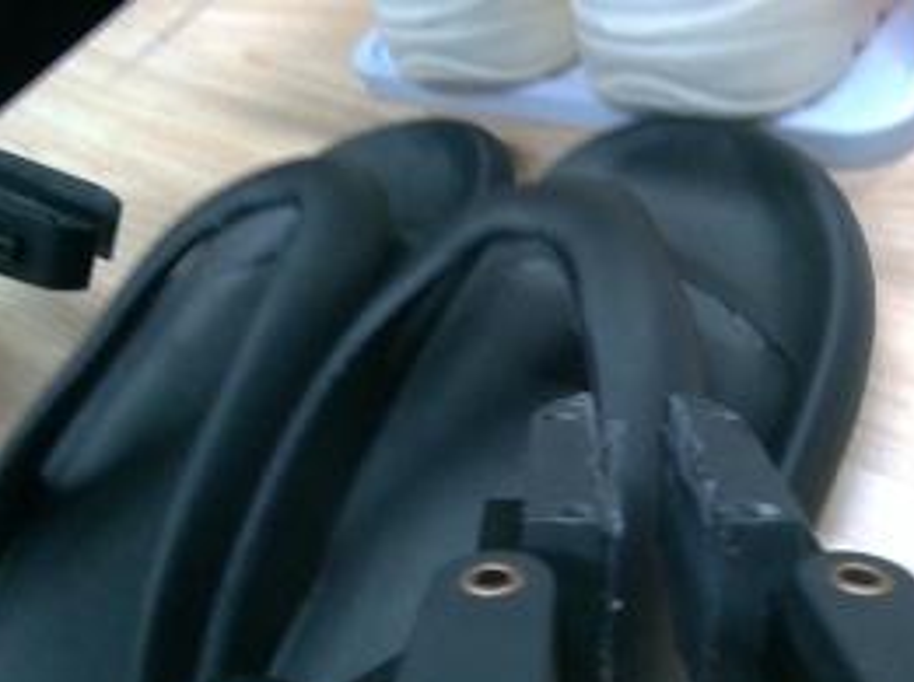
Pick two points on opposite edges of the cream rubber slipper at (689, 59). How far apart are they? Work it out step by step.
True size ≈ 8.1 cm
Edge pixels: (583, 59), (852, 59)
Apparent size = 852 − 583 = 269 px
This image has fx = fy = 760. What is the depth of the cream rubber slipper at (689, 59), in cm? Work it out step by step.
Depth = focal length × true size ÷ apparent size = 760 × 8.1 ÷ 269 = 22.9 cm
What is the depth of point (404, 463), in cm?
18.8
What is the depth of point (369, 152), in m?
0.27
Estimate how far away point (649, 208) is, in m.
0.22
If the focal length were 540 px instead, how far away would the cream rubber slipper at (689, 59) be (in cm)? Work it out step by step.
Depth = focal length × true size ÷ apparent size = 540 × 8.1 ÷ 269 = 16.3 cm
